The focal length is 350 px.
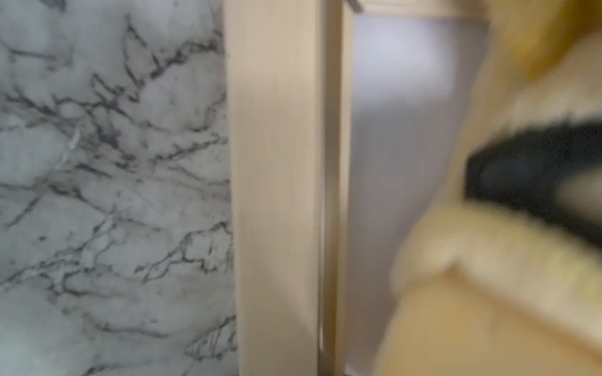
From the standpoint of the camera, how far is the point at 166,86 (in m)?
0.075

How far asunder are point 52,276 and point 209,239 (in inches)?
1.45

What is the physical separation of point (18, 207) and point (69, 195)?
11 millimetres

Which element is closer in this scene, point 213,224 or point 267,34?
point 267,34

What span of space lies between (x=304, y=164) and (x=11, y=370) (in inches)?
3.33

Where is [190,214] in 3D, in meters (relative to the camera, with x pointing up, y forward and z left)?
(-0.006, 0.082, 0.026)

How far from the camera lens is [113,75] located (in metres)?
0.072

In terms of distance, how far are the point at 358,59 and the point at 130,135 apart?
2.06 inches

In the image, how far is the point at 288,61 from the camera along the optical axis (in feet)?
0.214

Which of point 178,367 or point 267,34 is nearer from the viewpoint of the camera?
point 267,34

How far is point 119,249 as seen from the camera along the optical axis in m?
0.081

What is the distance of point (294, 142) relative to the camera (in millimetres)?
69

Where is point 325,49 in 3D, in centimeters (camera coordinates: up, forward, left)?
(2.4, 6.7, -0.4)

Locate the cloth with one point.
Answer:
(559,364)

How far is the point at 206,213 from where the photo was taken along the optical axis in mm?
83

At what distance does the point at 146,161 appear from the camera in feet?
0.256

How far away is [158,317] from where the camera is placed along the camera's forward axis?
85 mm
